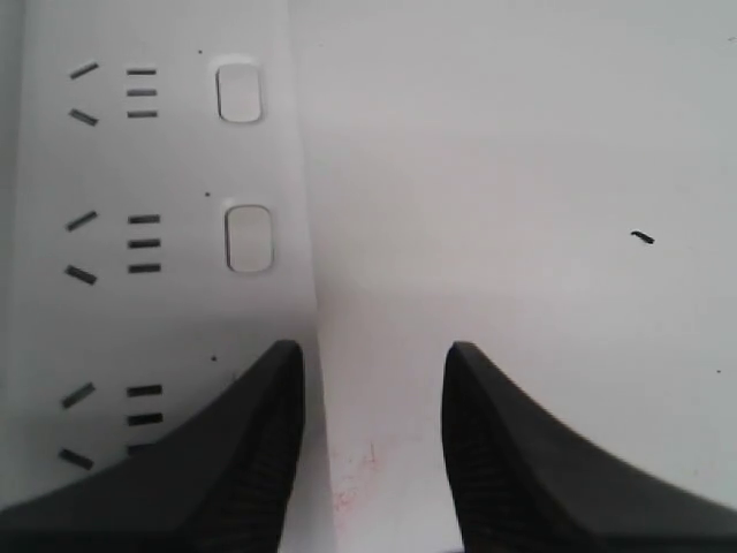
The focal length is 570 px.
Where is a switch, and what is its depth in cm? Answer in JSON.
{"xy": [238, 89], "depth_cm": 16.2}
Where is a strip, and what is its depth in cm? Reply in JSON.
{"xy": [73, 396], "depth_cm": 12.6}
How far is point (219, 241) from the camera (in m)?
0.15
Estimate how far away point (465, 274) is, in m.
0.19
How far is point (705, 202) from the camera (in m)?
0.22
